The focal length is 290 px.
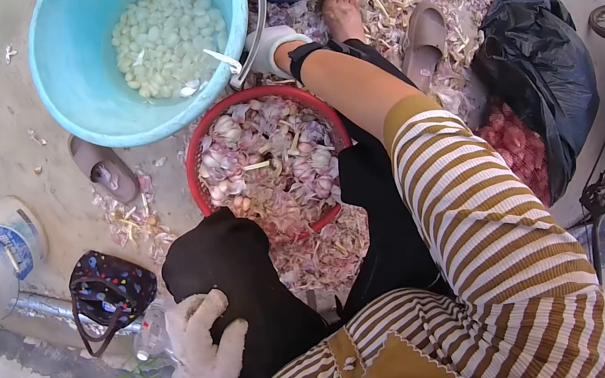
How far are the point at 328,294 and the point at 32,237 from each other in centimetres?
90.4

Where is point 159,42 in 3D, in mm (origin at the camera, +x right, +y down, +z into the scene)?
(-273, -294, 465)

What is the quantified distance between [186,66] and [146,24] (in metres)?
0.125

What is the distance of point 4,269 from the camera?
1.321 feet

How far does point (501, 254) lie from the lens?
133mm

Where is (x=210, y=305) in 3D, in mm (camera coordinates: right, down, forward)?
(-90, 122, 269)

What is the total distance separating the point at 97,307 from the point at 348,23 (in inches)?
37.29

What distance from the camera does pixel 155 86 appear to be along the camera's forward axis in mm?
498

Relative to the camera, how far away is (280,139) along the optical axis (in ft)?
1.921

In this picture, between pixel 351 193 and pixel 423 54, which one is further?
pixel 423 54

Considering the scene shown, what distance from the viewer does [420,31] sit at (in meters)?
0.548

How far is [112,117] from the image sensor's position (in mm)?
380

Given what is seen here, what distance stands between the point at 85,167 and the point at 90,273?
0.297 meters

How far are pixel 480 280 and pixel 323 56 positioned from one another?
0.275 meters

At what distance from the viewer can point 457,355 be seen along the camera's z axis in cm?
14.2

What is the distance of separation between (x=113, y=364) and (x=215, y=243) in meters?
0.893

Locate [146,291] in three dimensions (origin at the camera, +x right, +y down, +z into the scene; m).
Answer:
(-0.400, 0.282, 0.647)

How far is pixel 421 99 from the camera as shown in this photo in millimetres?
228

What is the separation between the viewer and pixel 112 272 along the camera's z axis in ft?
1.980
